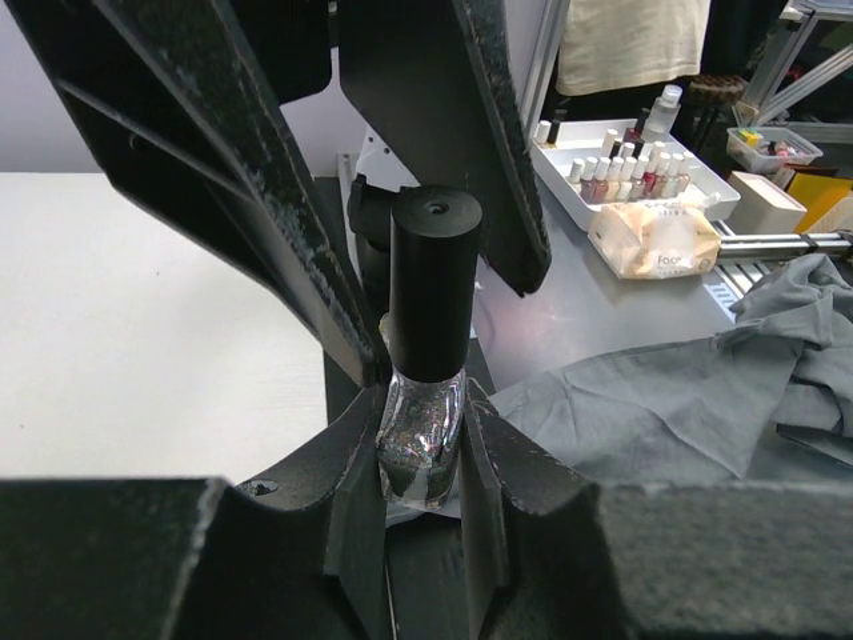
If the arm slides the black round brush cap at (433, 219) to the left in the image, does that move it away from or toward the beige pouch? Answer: away from
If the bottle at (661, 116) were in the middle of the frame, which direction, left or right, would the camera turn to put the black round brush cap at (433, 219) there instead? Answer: left
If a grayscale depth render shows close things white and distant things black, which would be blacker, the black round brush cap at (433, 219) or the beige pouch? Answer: the beige pouch
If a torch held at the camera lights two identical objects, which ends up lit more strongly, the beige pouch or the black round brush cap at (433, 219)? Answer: the black round brush cap
